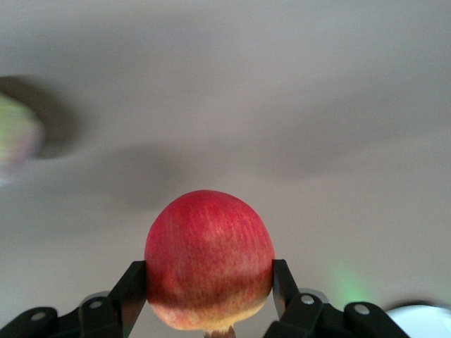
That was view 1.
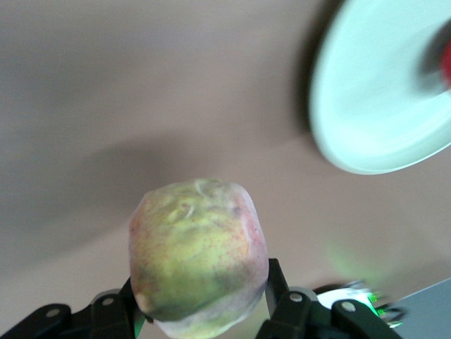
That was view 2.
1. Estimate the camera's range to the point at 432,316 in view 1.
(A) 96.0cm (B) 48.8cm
B
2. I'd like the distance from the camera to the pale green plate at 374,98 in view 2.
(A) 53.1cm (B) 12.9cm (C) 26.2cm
C
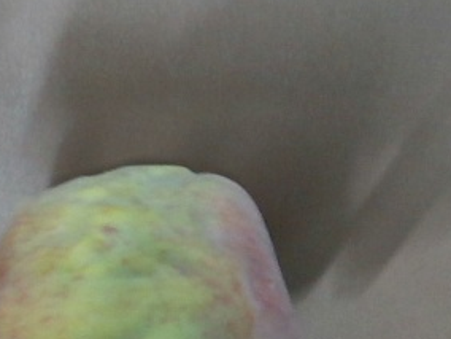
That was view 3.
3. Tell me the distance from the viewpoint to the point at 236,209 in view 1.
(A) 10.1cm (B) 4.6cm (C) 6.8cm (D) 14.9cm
D
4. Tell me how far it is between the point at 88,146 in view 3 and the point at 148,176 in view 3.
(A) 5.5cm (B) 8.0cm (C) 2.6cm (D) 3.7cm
C
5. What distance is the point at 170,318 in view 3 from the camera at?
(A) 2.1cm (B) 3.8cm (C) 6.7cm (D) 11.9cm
D
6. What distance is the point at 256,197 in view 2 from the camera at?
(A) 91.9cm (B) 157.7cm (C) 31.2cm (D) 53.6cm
C
